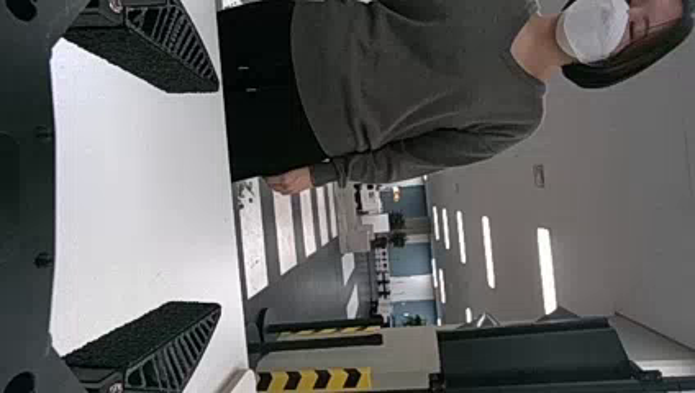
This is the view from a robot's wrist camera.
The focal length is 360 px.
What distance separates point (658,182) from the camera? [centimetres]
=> 221.1
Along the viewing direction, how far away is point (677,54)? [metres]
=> 1.995
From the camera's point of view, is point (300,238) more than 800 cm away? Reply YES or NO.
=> NO
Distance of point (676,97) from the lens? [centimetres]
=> 202.0
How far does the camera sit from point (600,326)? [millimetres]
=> 1439
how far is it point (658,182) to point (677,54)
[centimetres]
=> 75.0
